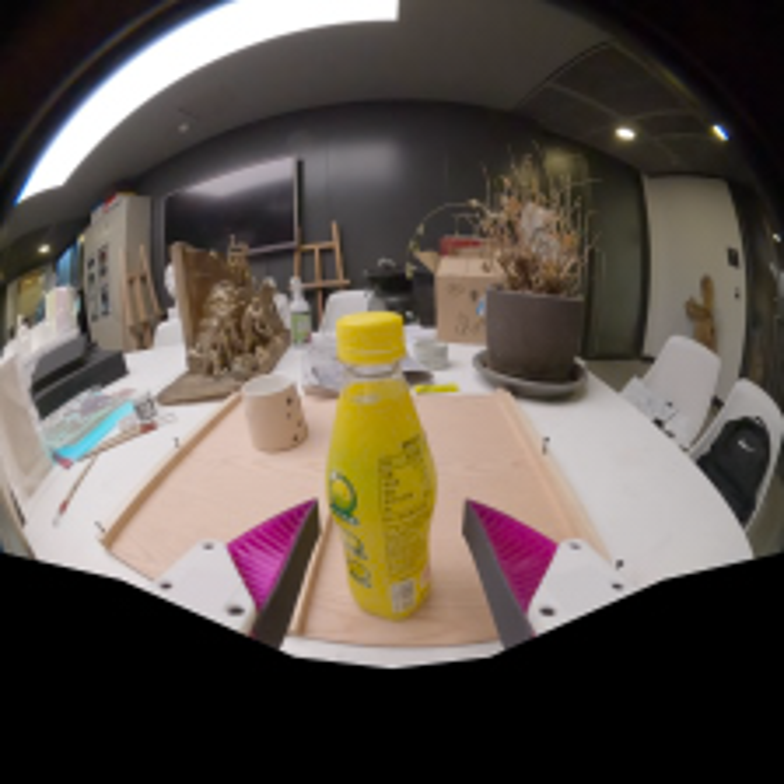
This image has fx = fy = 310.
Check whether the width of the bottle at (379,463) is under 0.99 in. nope
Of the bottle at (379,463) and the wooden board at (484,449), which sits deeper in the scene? the wooden board
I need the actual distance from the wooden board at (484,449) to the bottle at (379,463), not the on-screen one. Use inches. 12.4 in
